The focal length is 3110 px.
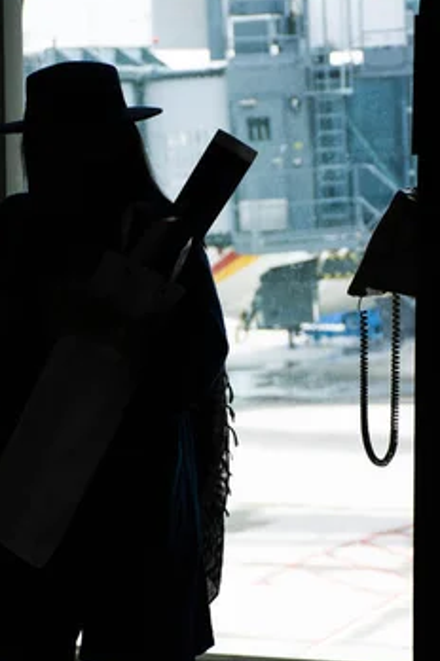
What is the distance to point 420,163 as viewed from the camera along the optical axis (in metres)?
5.46

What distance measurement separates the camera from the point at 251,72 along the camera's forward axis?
28.5 ft

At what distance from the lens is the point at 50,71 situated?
5.80 metres

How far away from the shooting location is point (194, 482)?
5.95 meters

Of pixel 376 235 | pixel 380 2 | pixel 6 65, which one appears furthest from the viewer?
pixel 380 2

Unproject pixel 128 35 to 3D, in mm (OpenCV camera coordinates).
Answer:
(-259, -832, 8761)

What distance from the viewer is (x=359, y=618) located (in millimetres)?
8670

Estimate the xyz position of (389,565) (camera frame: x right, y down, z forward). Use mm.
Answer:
(473, 655, 8637)

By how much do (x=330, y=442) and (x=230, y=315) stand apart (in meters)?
0.48

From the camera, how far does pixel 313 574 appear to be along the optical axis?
879cm

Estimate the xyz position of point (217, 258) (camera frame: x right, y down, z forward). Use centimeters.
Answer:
(-1, -20, 885)

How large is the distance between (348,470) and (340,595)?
36 cm

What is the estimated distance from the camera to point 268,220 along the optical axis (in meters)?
8.74

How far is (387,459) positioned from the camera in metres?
6.44

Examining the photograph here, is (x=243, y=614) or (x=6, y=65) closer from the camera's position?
(x=6, y=65)

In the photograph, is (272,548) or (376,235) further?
(272,548)

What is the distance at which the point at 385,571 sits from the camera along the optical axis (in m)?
8.65

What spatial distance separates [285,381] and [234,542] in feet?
1.69

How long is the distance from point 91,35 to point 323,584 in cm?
169

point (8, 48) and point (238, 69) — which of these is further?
point (238, 69)

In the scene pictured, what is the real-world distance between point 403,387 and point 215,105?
95 cm

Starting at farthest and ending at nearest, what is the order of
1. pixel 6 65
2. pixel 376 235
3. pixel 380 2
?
pixel 380 2 → pixel 6 65 → pixel 376 235

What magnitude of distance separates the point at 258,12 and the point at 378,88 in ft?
1.32
